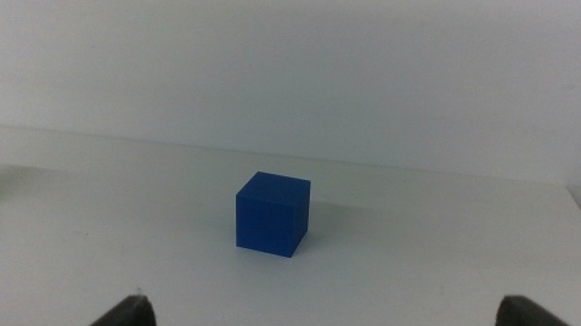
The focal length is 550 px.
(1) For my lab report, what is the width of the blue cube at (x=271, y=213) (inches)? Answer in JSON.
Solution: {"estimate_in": 2.6}
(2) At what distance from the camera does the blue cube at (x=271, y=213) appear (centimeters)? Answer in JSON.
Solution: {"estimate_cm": 44.7}
